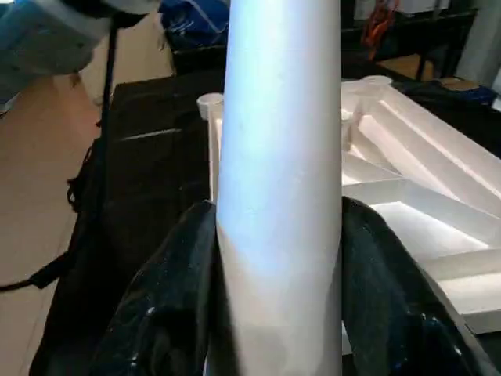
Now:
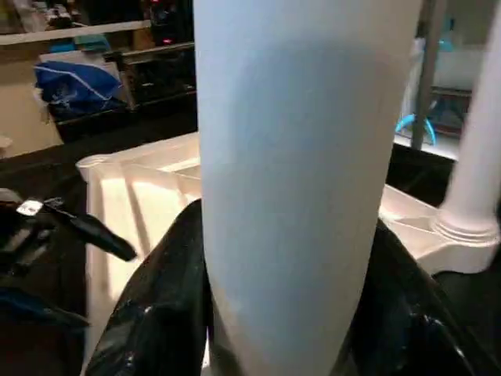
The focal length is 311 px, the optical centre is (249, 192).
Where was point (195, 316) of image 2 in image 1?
on the gripper
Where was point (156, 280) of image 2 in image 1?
on the gripper
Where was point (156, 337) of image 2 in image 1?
on the gripper
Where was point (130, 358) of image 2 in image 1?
on the gripper
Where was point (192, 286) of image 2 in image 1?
on the gripper
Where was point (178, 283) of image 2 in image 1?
on the gripper
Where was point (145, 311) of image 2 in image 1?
on the gripper
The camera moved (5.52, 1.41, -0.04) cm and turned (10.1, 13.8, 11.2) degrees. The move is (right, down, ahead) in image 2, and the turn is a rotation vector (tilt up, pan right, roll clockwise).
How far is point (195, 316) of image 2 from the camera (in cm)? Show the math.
Same point in image 1: it moves with the camera, so can't triangulate
Depth by eye ≈ 6.1 cm
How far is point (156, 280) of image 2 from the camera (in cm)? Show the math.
Same point in image 1: it moves with the camera, so can't triangulate
Depth by eye ≈ 6.1 cm
